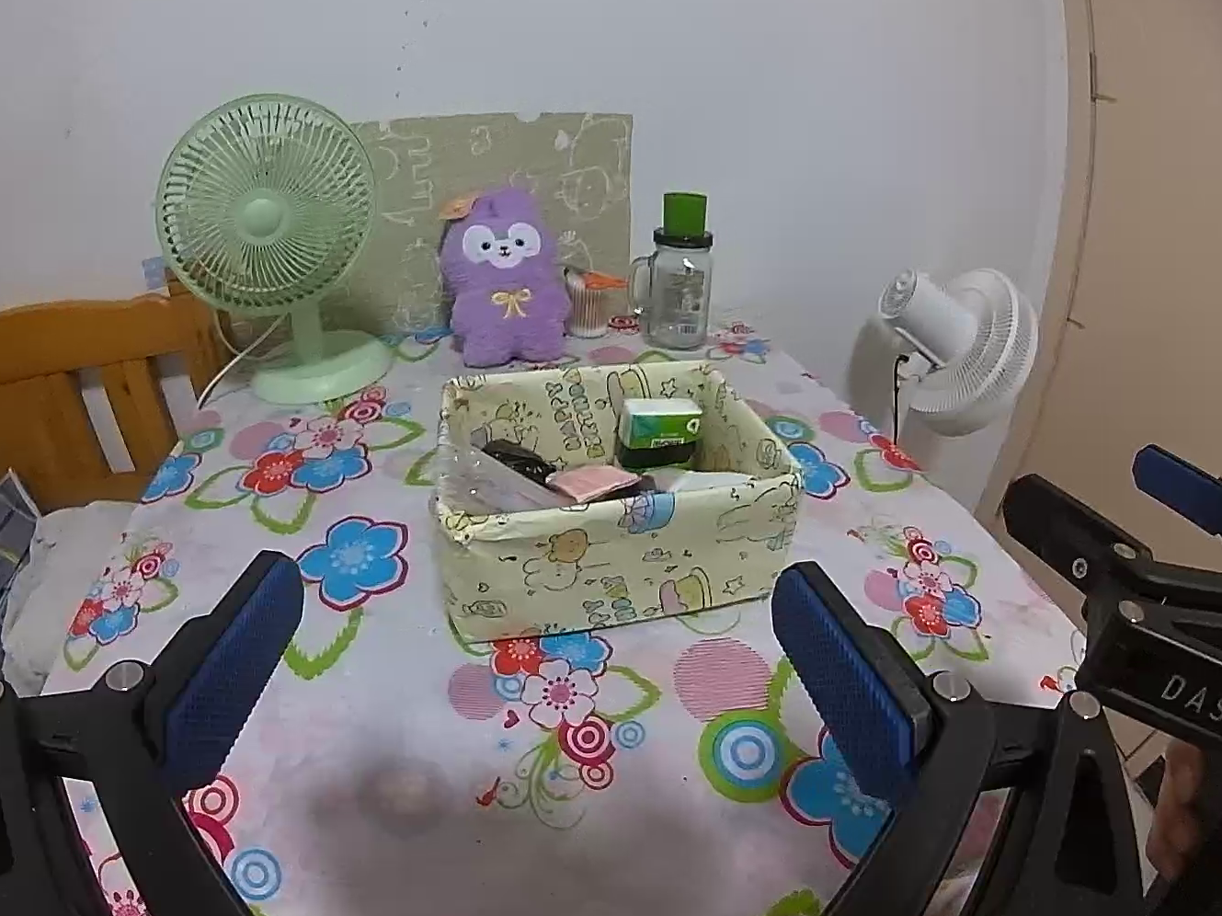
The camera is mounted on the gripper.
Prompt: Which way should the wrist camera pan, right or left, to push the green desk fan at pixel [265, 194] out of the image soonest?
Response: right

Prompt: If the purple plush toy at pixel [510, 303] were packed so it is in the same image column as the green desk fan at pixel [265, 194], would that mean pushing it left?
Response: yes

